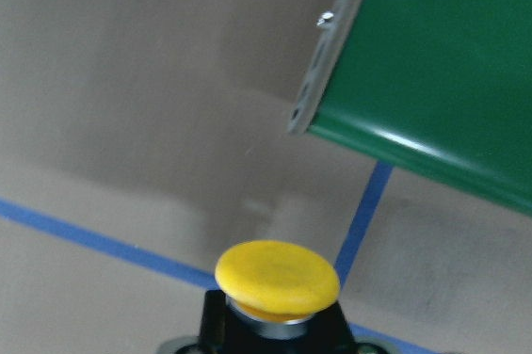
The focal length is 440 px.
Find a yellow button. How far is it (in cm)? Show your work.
Location: (280, 281)
Edge pixels: (217, 281), (338, 281)
Apparent size = 338 − 217 = 121 px
Actual size ≈ 4.0 cm
Distance = focal length × actual size / apparent size = 440 × 4.0 / 121 = 14.5 cm
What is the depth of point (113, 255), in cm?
24.8
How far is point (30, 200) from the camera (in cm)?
24.3
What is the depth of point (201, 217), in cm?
24.8
